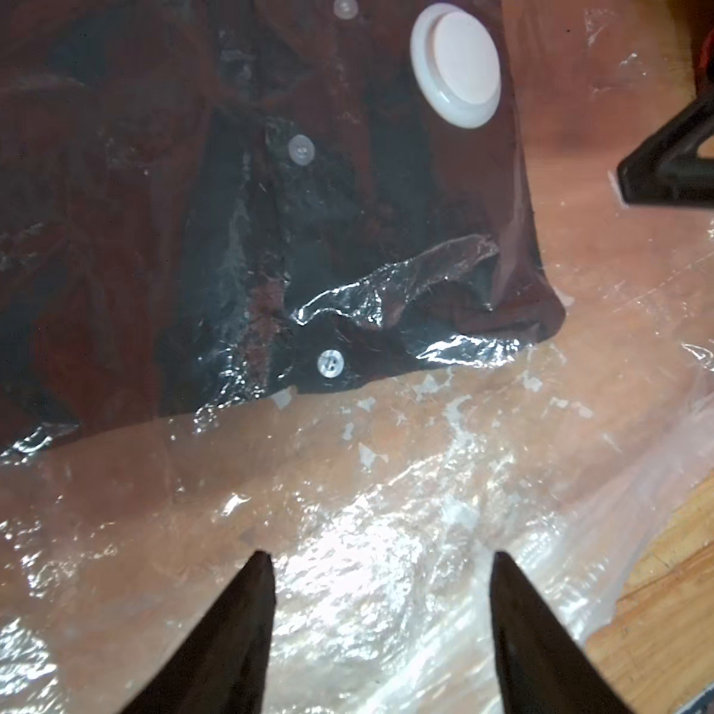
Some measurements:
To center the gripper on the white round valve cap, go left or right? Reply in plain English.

Right!

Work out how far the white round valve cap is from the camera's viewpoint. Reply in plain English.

That's 16.5cm.

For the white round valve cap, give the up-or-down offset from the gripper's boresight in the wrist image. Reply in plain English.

Just 11.8cm up.

